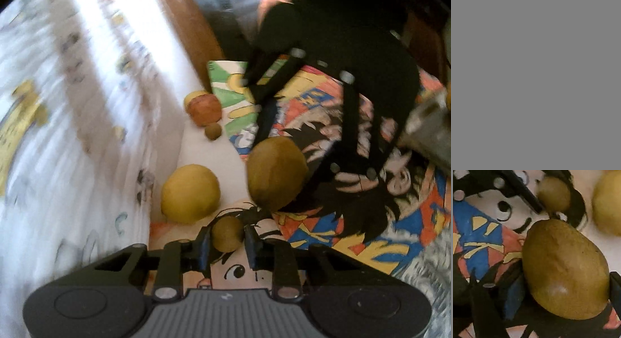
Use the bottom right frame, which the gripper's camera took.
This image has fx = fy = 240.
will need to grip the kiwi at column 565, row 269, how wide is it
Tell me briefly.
4.9 centimetres, roughly.
